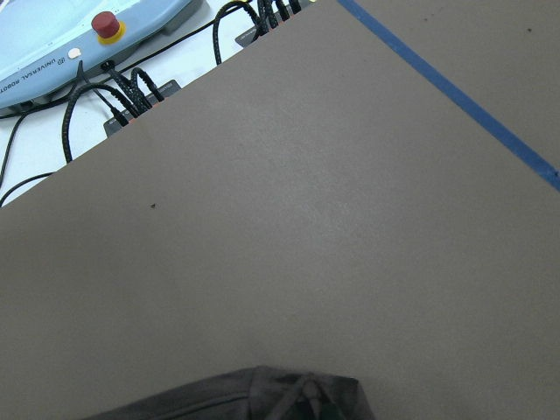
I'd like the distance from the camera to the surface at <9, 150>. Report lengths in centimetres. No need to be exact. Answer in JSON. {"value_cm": 48}
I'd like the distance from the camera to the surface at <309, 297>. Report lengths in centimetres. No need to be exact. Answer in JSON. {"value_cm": 24}
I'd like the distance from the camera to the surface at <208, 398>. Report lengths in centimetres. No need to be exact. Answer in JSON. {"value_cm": 23}
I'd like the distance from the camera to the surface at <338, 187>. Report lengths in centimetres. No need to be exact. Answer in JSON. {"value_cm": 27}
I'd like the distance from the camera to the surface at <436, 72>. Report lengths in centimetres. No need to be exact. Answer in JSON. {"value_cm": 29}
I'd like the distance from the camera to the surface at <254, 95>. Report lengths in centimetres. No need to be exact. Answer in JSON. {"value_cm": 32}
